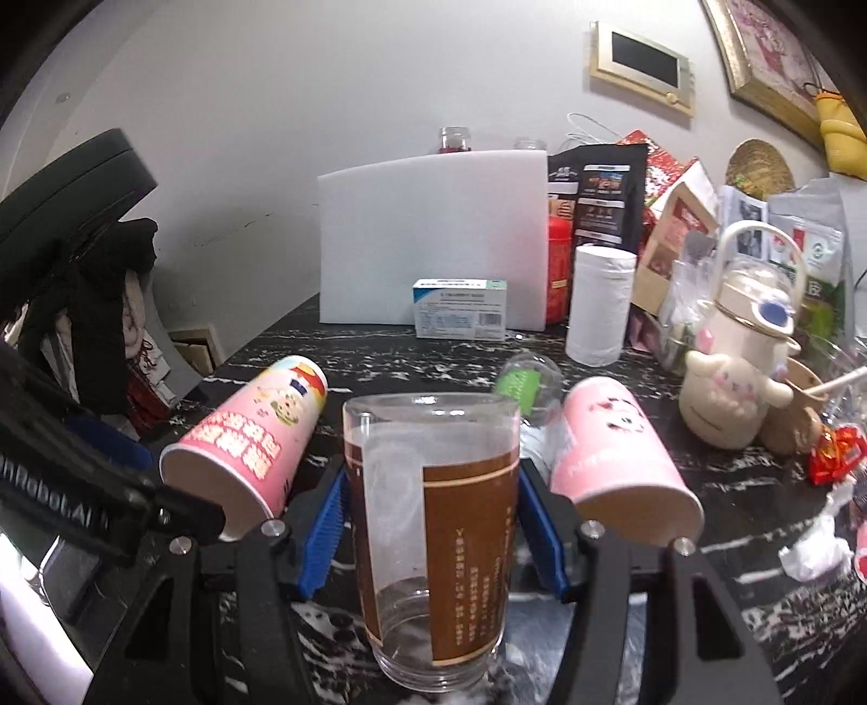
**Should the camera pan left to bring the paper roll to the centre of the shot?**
No

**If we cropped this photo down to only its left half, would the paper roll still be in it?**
No

